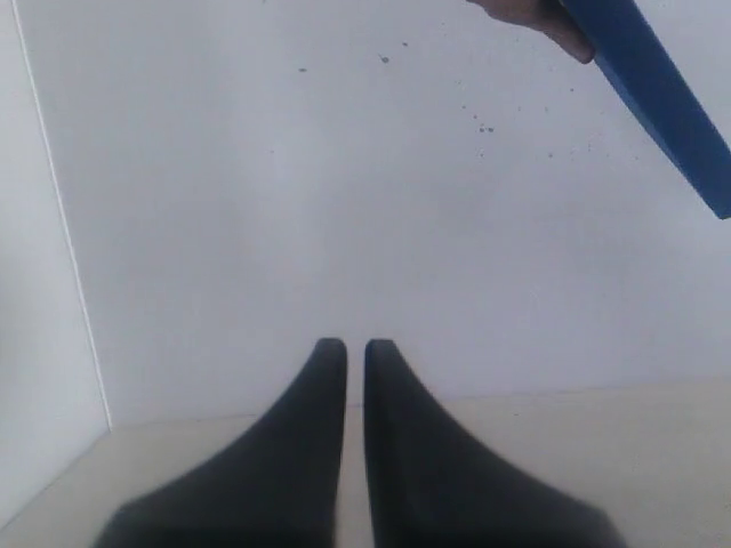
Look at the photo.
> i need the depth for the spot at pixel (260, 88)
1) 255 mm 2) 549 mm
2)
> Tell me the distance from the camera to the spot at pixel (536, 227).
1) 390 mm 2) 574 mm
2)
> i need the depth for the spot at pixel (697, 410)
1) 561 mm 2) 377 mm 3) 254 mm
1)
